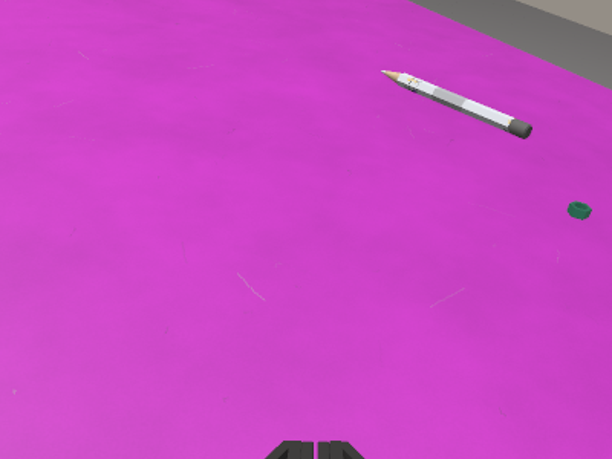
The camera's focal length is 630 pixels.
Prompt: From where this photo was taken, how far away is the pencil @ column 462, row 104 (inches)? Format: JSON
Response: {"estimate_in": 16.5}

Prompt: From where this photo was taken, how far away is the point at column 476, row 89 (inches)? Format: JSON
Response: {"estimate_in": 18.7}

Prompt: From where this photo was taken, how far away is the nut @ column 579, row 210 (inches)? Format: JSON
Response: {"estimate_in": 12.3}

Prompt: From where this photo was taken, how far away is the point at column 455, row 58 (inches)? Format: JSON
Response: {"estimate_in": 21.2}

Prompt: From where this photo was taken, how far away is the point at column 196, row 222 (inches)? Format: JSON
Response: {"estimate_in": 10.5}

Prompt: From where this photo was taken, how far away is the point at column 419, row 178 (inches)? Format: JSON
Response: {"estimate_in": 13.0}

